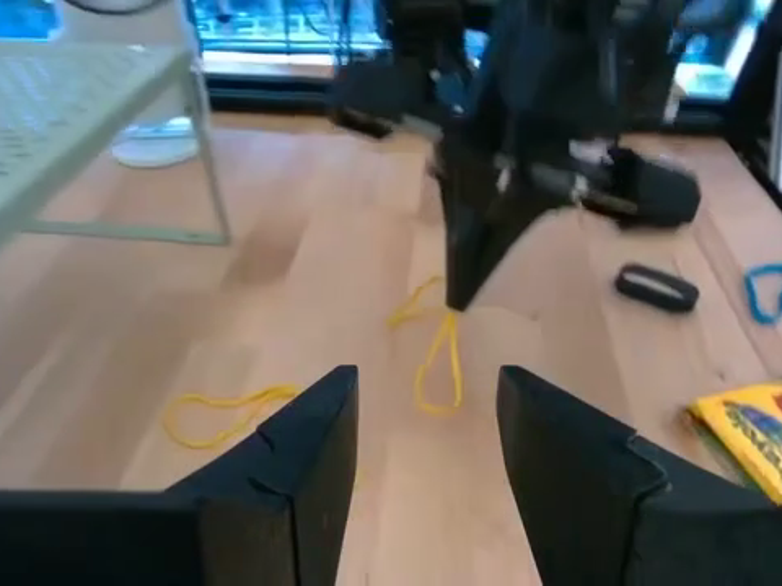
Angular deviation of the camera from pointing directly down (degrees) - 48°
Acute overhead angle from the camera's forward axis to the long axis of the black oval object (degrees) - 53°
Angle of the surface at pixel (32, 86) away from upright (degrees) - 89°
